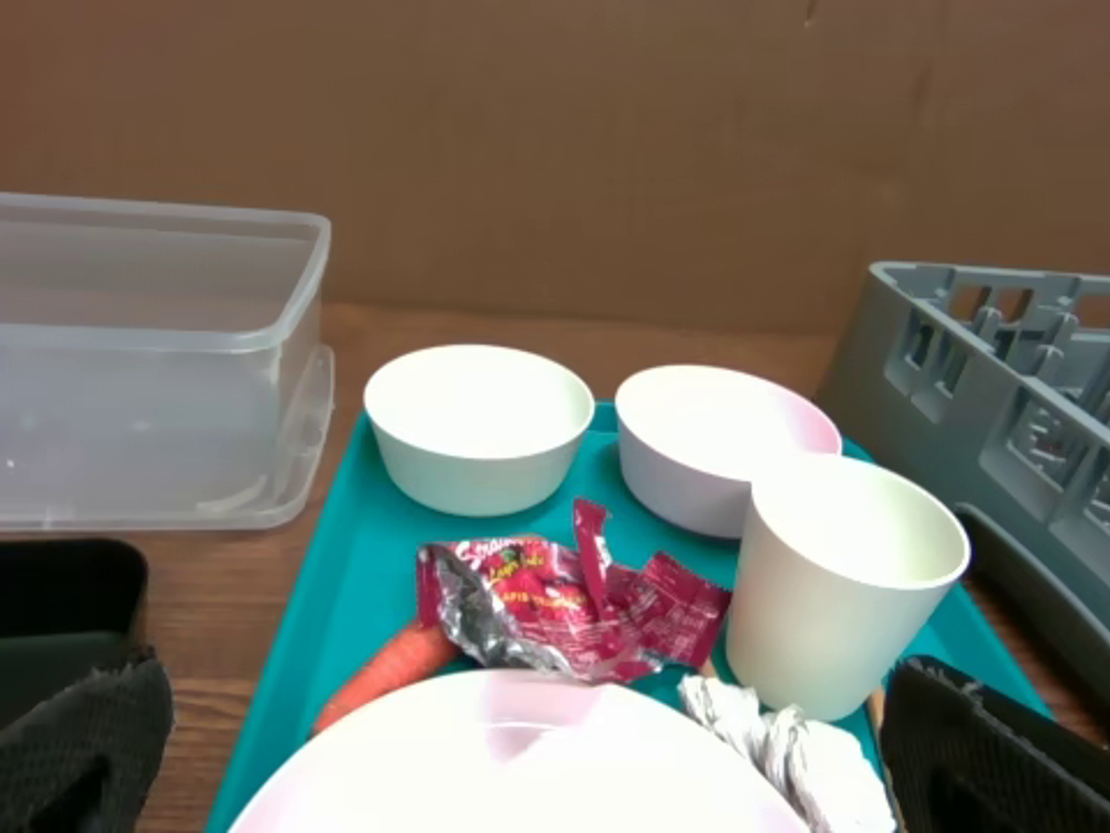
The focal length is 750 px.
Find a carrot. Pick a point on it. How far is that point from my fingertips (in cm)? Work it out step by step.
Where the fingertips would meet: pixel (521, 685), depth ≈ 9.5 cm
Carrot: pixel (417, 651), depth ≈ 28.2 cm
Ahead = object depth - fingertip depth = 28.2 - 9.5 = 18.7 cm
Right of the fingertips ≈ -4.1 cm
Down from the fingertips ≈ 5.4 cm
Distance = √(ahead² + right² + down²) = √(18.7² + (-4.1)² + 5.4²) = 19.9 cm
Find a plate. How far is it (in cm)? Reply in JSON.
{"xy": [489, 750], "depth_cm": 26.0}
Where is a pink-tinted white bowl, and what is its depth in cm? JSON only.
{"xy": [715, 419], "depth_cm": 44.2}
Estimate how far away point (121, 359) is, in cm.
29.6
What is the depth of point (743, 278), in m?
0.613
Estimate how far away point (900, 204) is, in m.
0.587
